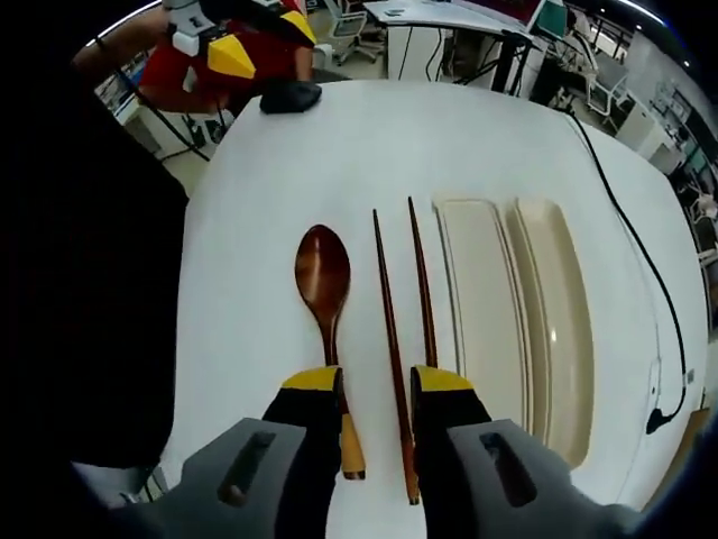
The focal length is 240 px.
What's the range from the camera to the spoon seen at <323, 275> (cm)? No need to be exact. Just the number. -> 16
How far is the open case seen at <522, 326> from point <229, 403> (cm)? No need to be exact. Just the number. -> 23
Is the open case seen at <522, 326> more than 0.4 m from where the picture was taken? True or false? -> false
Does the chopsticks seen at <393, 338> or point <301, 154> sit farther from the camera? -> point <301, 154>
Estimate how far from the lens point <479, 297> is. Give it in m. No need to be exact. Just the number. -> 0.16
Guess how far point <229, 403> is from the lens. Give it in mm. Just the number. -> 135
